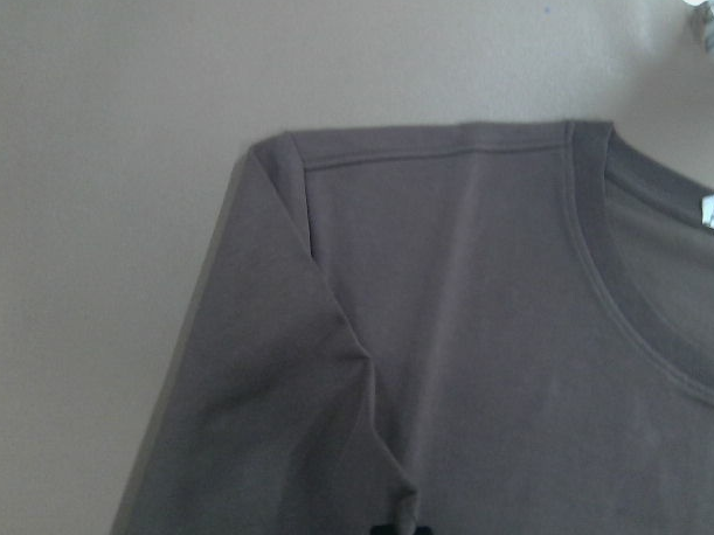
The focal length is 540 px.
Depth estimate for the spot at column 156, row 50, please. Report lengths in cm. A rough figure will do. Write numbers in words.
Answer: Twenty-two centimetres.
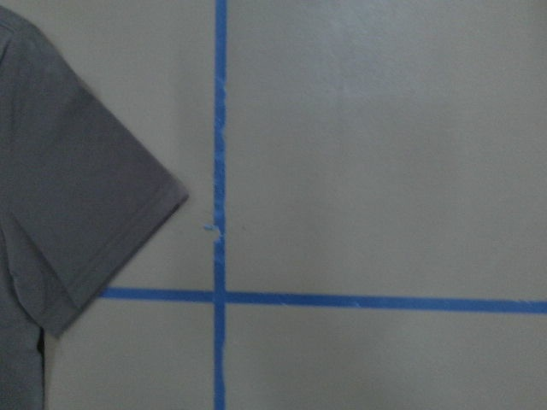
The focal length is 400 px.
Depth estimate for the spot at column 211, row 356, please. Report lengths in cm. A rough figure will do. Write numbers in words.
Answer: Thirty-four centimetres.
